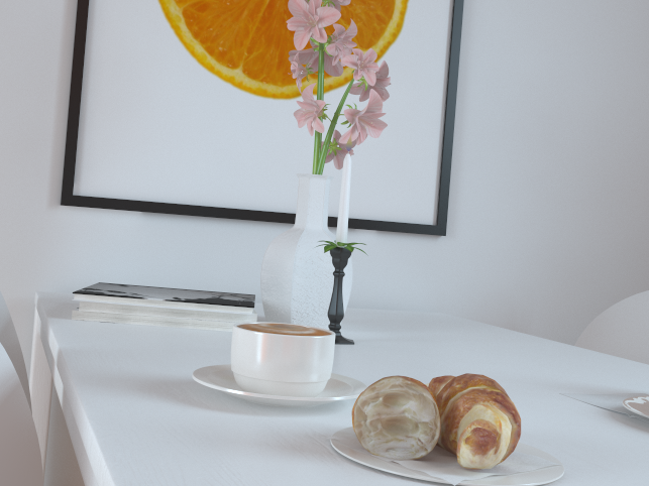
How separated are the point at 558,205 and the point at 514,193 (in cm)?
12

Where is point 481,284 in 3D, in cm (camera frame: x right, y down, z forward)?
(34, 9, 197)

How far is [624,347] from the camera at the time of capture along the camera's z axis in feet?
5.99

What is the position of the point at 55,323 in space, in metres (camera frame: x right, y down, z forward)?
(-0.37, 0.11, 1.20)

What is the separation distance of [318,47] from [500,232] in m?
0.71

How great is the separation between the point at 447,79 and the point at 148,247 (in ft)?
2.38

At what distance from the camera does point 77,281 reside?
5.48 feet

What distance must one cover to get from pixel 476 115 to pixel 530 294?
0.41 metres

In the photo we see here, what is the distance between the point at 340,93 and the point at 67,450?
883 mm

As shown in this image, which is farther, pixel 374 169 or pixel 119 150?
pixel 374 169

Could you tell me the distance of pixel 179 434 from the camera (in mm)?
654

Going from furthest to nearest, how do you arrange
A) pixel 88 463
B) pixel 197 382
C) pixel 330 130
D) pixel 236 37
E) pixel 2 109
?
pixel 236 37 → pixel 2 109 → pixel 330 130 → pixel 197 382 → pixel 88 463

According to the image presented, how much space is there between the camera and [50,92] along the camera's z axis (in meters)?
1.64

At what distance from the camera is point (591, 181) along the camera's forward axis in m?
2.06

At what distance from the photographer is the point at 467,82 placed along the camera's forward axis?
1.94m

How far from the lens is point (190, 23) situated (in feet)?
5.61

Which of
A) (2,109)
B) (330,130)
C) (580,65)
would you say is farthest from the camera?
(580,65)

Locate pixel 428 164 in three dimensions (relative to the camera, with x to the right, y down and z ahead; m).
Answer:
(0.22, -0.17, 1.90)

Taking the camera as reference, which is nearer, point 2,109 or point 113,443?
point 113,443

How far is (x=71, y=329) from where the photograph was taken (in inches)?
45.5

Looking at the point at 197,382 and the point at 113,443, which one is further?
the point at 197,382

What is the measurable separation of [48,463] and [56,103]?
26.7 inches

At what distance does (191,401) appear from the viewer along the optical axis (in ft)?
2.53
